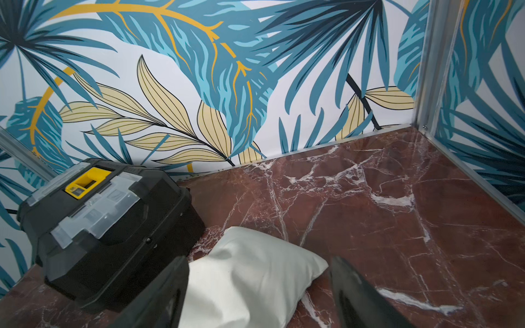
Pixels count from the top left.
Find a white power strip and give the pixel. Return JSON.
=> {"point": null}
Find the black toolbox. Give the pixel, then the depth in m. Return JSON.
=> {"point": [108, 227], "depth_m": 0.272}
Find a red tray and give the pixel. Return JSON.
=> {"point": null}
